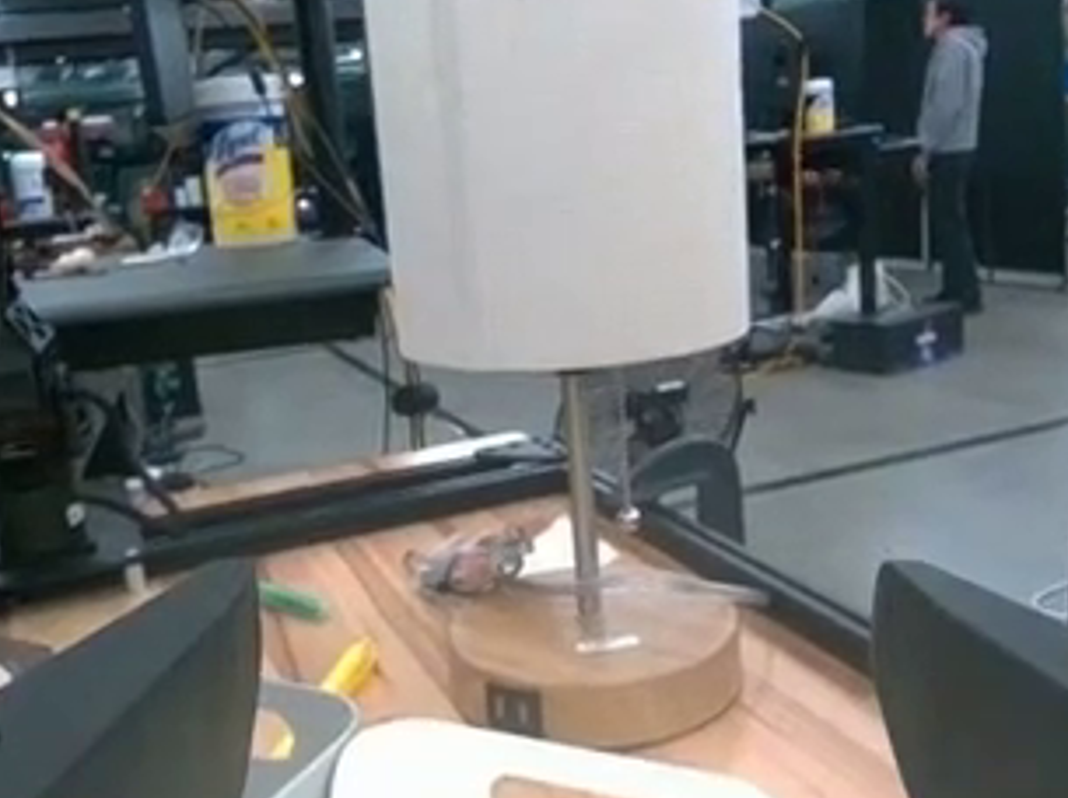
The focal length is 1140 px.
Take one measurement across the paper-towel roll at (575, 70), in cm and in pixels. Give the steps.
Actual size ≈ 13.9 cm
Edges: (372, 78), (736, 64)
Size in the image = √((736 − 372)² + (78 − 64)²) = 364 px
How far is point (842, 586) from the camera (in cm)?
278.9
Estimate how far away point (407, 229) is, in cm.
45.4
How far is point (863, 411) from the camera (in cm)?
423.6
